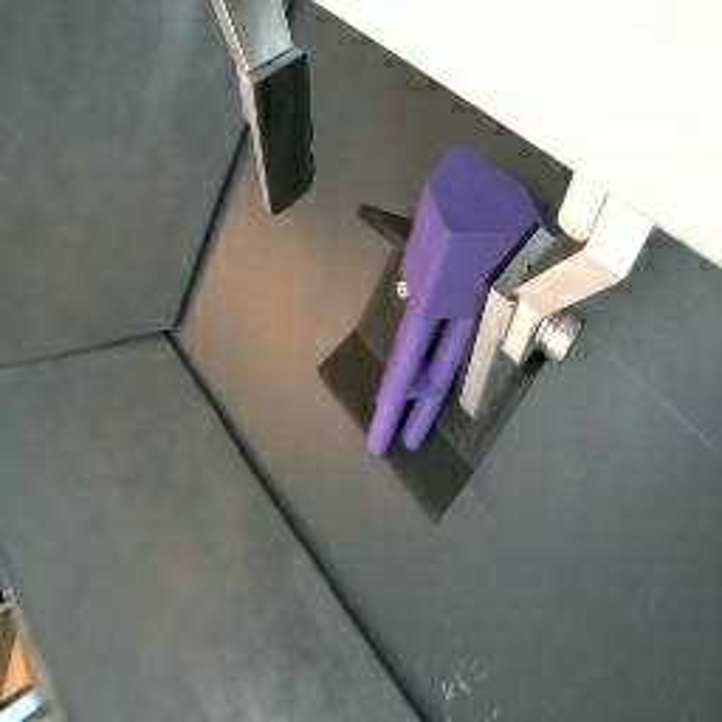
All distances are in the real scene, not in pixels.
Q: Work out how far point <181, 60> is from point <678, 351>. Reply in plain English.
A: I'd say 39.1 cm.
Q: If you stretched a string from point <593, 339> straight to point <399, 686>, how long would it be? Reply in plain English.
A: It comes to 25.4 cm.
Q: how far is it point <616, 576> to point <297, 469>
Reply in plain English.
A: About 24.9 cm, straight-line.
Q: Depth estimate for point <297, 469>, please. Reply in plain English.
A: The camera is 39.7 cm from point <297, 469>.
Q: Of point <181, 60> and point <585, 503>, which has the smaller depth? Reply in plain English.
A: Point <585, 503> is nearer.
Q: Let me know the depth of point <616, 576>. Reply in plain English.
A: About 27.3 cm.
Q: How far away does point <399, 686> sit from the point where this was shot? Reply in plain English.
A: 35.9 cm.
